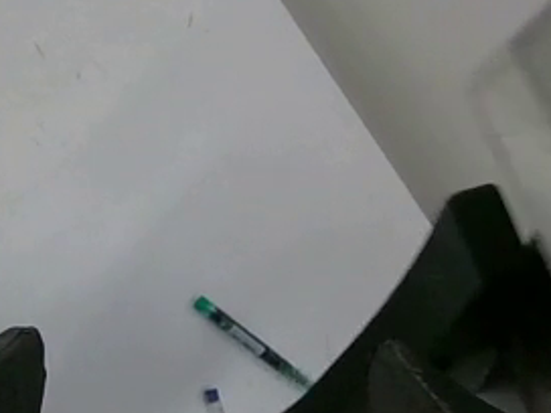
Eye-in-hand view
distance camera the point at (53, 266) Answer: Around 0.447 m.
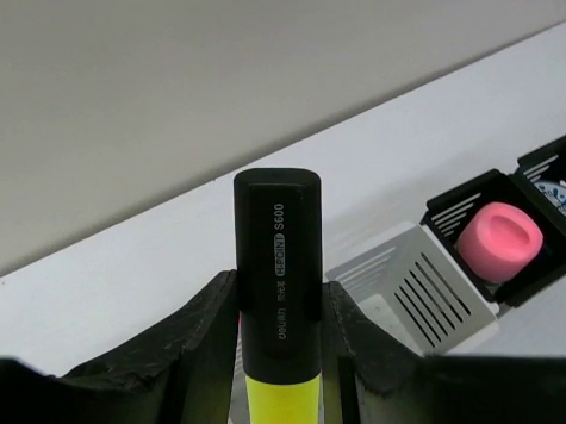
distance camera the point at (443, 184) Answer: Around 0.458 m.
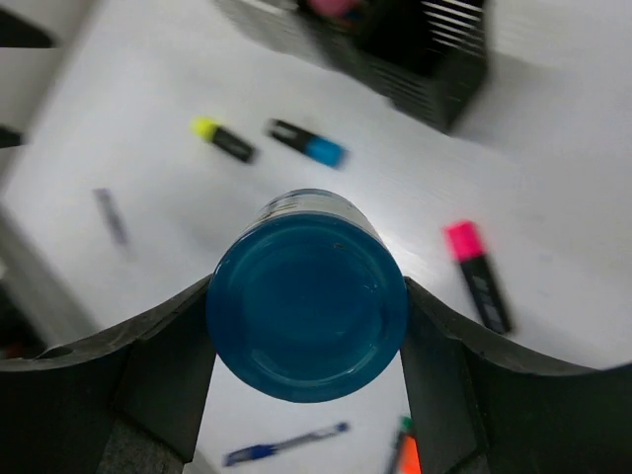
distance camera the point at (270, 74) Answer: Around 0.498 m.
